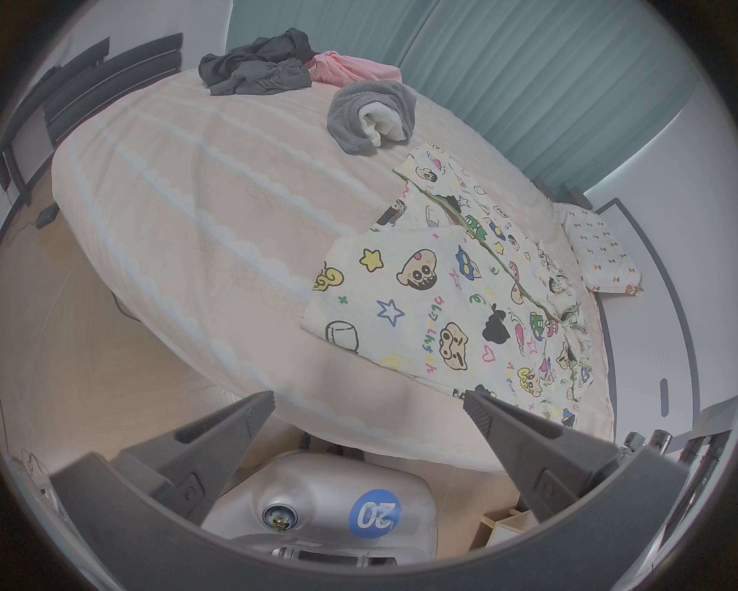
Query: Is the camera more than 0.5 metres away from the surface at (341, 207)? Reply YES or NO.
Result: NO
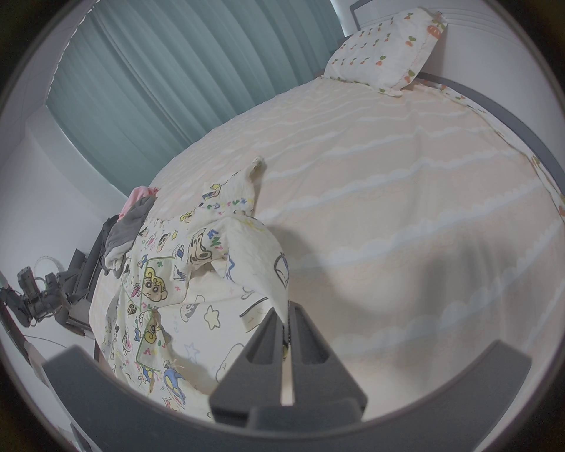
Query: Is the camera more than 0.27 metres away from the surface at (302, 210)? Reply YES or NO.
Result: NO
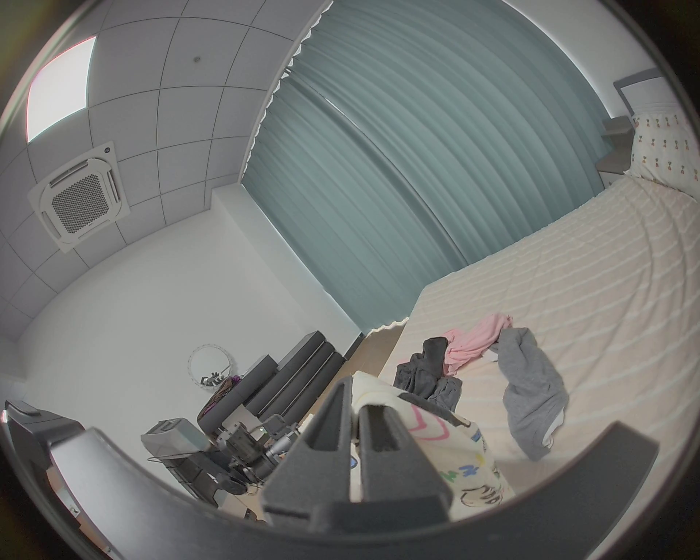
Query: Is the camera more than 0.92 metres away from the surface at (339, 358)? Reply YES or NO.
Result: YES
